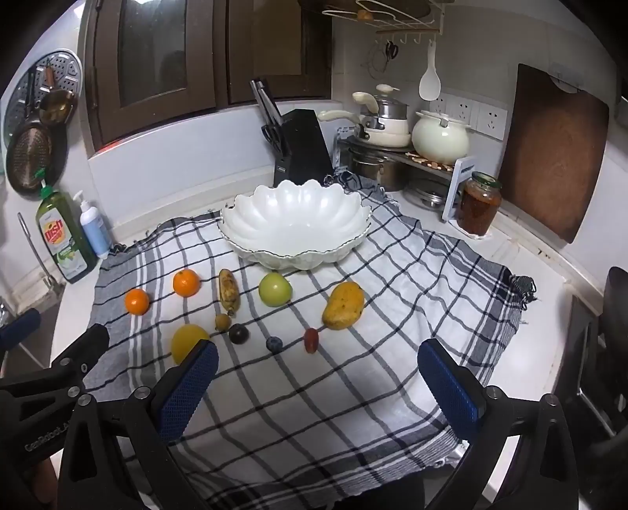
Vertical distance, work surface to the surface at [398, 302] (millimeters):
0
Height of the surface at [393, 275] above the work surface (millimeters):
0
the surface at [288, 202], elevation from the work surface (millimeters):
31
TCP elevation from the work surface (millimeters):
164
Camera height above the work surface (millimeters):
278
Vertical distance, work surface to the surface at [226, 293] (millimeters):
24
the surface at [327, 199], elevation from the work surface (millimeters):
39
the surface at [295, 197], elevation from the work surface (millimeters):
39
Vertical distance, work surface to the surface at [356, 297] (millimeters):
32
